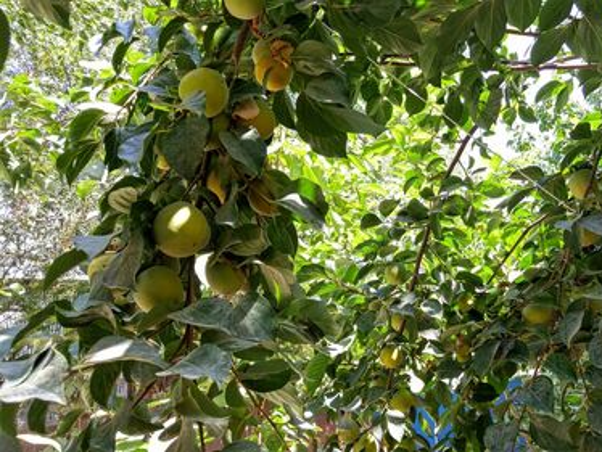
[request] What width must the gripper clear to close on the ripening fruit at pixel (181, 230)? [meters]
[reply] about 0.063 m
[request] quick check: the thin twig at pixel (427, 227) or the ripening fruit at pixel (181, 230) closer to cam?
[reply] the ripening fruit
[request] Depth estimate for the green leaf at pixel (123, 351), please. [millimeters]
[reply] about 1017 mm
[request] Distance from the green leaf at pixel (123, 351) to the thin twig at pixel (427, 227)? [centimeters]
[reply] about 125.3 cm
